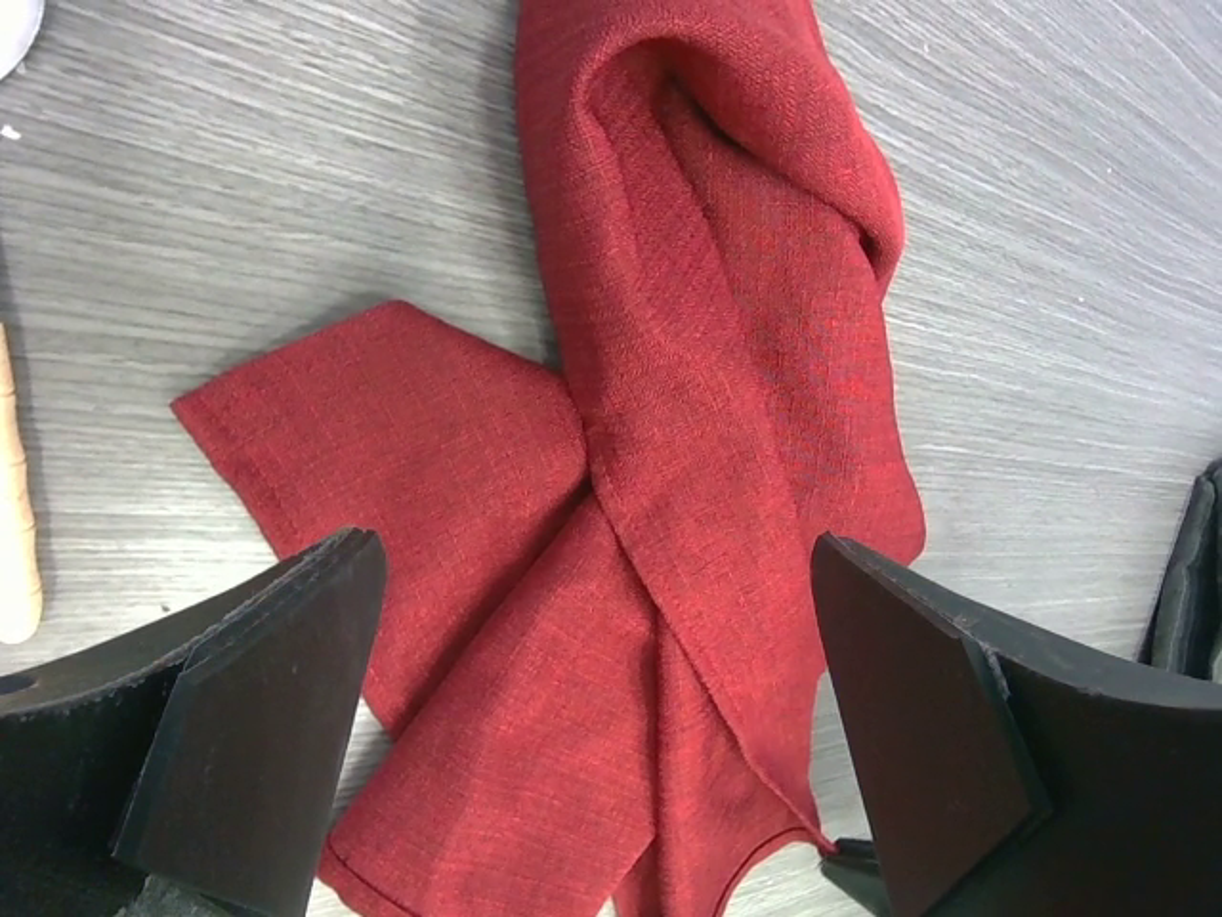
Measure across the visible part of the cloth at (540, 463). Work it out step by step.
Real size ≈ 22.2 cm
Opposite edges: (233, 486), (898, 437)
Size in pixels = √((898 - 233)² + (486 - 437)²) = 667 px
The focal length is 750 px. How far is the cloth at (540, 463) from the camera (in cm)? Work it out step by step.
Depth = focal length × real size / size in pixels = 750 × 22.2 / 667 = 25.0 cm
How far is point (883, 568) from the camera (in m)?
0.120
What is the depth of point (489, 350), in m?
0.221
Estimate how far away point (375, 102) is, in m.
0.196
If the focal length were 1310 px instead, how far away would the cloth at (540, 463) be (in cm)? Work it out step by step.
Depth = focal length × real size / size in pixels = 1310 × 22.2 / 667 = 43.6 cm
